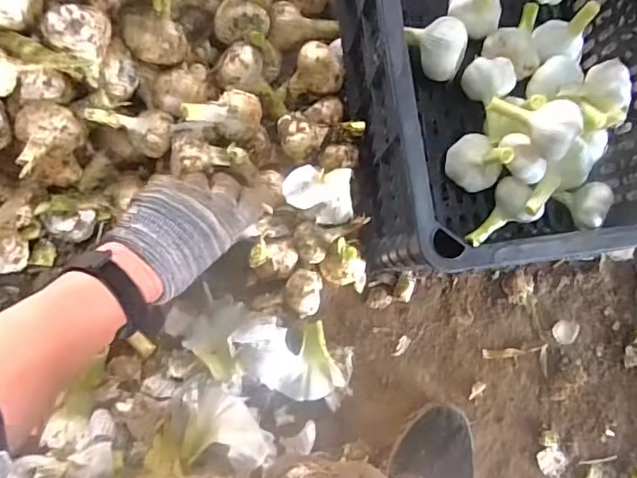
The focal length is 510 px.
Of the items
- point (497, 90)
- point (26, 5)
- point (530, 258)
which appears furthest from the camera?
point (497, 90)

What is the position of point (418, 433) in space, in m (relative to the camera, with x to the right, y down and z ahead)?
(0.103, 0.196, 0.516)

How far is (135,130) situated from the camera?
1.609 feet

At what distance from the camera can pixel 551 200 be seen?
0.566m

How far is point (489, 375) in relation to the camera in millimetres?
569

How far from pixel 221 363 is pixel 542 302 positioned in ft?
1.214

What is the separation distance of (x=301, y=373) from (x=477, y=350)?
0.200 m

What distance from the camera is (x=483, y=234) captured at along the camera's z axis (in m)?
0.544

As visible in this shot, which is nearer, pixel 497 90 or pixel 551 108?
pixel 551 108

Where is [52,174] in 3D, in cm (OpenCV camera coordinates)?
(-24.5, -6.1, 50.1)

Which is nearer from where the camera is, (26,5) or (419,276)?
(26,5)

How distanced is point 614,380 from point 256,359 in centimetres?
41.6

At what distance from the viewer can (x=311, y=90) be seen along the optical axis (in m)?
0.556

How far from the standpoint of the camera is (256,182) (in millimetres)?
533

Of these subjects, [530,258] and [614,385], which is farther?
[614,385]

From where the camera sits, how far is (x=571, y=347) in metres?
0.580

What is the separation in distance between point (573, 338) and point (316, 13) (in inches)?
18.96

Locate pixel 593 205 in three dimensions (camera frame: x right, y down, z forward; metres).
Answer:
(0.292, -0.036, 0.517)

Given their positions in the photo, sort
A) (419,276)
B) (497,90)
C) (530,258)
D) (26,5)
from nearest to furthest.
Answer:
(530,258) → (26,5) → (497,90) → (419,276)

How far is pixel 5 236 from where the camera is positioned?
0.504 m

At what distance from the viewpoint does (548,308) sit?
0.586 meters

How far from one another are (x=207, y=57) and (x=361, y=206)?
230 mm

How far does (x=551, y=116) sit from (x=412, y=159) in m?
0.190
